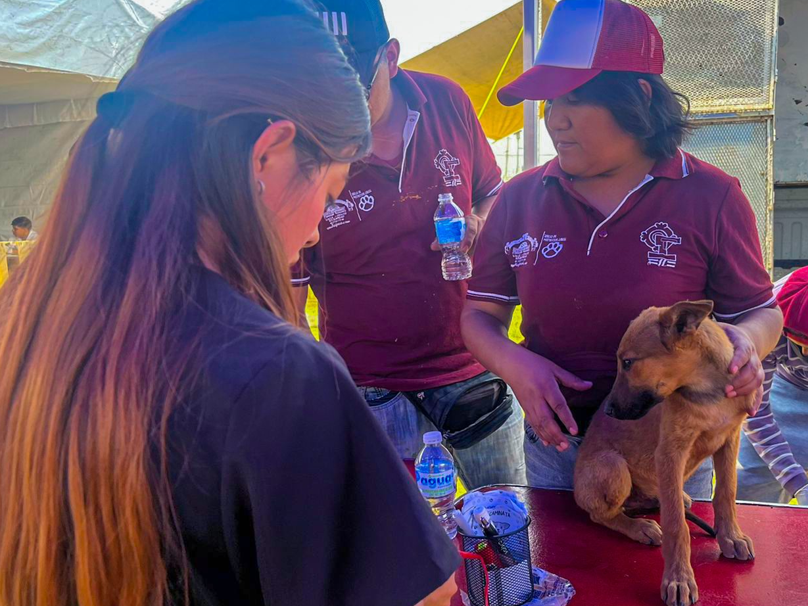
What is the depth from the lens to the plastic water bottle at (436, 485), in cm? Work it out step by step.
Opposite edges: (430, 431), (453, 539)
Physical span parallel to the image plane ≈ 33.7 cm
Span in the image = √((453 - 430)² + (539 - 431)²) = 110 px
Focal length ≈ 700 px
Distance = focal length × physical span / span in the image = 700 × 33.7 / 110 = 214.5 cm
